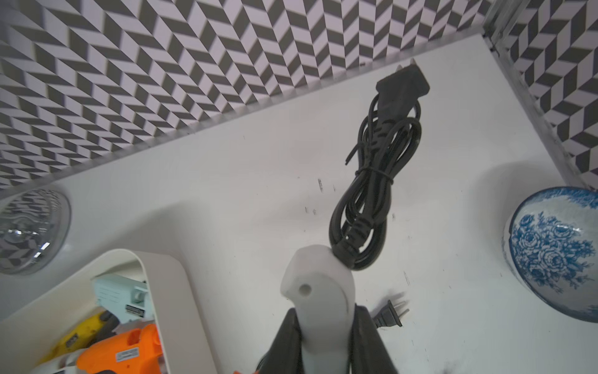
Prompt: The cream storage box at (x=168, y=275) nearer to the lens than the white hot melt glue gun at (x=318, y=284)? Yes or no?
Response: no

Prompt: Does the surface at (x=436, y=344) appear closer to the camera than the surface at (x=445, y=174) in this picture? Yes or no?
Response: yes

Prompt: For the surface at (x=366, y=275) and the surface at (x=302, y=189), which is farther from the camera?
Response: surface at (x=302, y=189)

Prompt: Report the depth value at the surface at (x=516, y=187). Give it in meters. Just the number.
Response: 0.278

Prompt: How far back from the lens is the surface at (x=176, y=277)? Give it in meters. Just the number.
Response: 0.287

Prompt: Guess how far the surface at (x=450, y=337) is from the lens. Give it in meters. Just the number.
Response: 0.247

